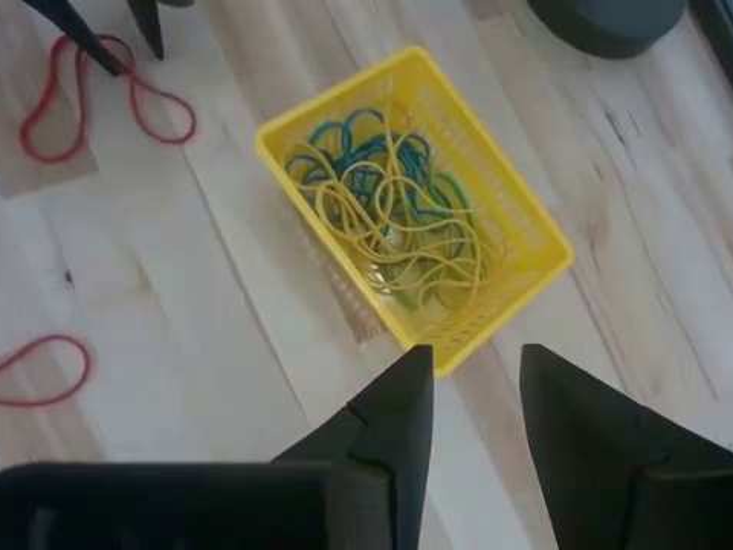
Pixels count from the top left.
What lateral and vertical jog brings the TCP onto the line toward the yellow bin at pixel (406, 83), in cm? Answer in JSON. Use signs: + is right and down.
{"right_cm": -2.6, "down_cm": -6.1}
